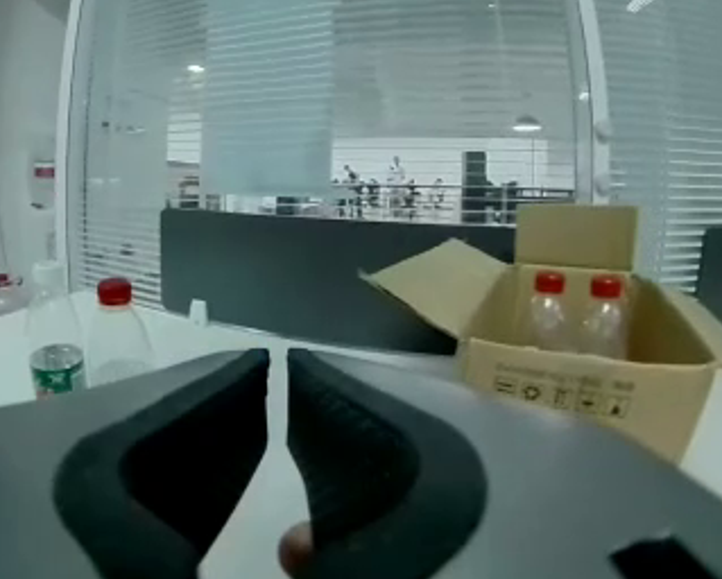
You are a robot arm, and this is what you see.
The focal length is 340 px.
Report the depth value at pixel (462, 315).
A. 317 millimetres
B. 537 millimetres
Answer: A
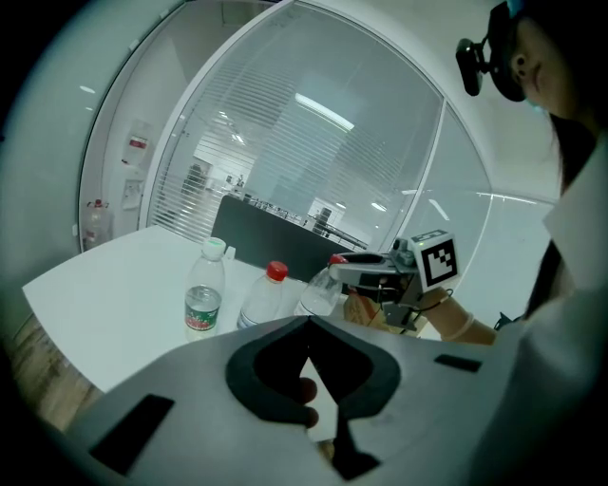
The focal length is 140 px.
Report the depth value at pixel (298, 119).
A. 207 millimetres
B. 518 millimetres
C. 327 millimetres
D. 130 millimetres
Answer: B
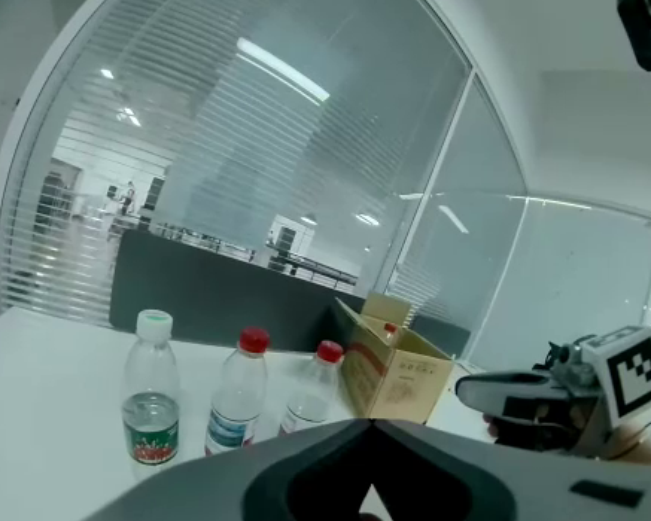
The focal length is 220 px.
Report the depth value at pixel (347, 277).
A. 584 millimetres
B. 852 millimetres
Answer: B
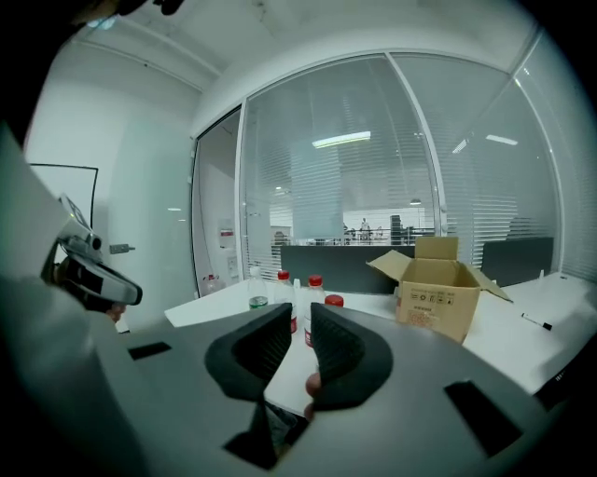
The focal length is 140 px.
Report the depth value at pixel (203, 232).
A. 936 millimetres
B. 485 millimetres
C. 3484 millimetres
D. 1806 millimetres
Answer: D
